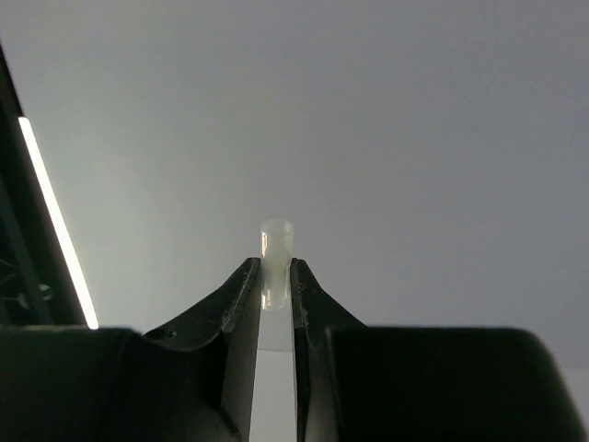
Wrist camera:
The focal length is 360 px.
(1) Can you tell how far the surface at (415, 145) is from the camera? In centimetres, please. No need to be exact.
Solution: Roughly 52 cm.
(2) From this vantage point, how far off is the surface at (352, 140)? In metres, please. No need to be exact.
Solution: Approximately 0.54 m.
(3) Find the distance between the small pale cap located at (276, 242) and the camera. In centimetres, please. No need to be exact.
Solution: It's roughly 13 cm from the lens.
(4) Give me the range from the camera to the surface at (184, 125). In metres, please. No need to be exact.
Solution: It's about 0.56 m away.
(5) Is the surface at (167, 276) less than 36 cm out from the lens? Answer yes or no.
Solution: no
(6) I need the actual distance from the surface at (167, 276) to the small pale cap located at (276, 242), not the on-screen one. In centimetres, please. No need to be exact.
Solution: Looks like 58 cm.
